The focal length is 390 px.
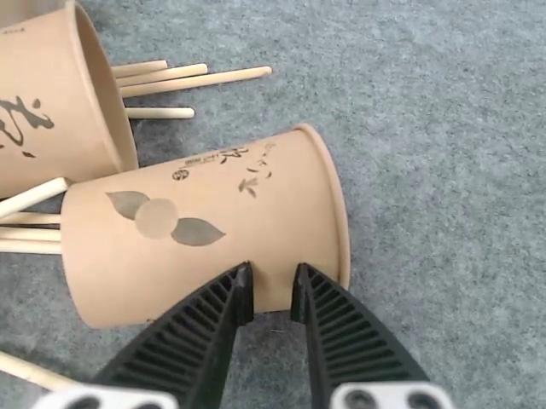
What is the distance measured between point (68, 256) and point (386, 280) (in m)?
0.15

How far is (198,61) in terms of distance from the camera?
24.3 centimetres

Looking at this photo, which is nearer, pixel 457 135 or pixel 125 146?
pixel 125 146

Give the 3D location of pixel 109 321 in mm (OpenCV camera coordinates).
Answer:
(-62, 46, 150)

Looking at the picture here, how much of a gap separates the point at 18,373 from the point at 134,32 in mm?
199

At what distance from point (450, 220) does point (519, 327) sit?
65mm

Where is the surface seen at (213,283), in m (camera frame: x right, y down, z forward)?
(-0.016, 0.024, 0.115)

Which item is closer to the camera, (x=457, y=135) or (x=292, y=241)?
(x=292, y=241)

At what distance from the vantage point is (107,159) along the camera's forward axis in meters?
0.15

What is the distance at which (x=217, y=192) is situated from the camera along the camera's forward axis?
14.3cm

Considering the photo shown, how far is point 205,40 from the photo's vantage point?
0.822ft

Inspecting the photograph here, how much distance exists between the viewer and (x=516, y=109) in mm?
269

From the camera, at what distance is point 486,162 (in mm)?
246

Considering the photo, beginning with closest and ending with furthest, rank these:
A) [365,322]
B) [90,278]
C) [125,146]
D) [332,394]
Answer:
[332,394]
[365,322]
[90,278]
[125,146]

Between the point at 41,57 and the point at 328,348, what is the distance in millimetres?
133

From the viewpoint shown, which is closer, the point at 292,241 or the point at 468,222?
the point at 292,241

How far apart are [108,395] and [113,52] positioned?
8.59 inches

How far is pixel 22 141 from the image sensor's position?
0.475 ft

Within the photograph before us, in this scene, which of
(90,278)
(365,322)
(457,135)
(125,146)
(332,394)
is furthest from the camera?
(457,135)

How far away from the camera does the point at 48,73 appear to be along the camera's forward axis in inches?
5.31

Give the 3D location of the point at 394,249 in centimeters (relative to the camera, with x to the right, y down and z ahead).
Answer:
(6.9, 2.6, 21.3)

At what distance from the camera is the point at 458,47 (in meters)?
0.28

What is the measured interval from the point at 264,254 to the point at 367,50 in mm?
190
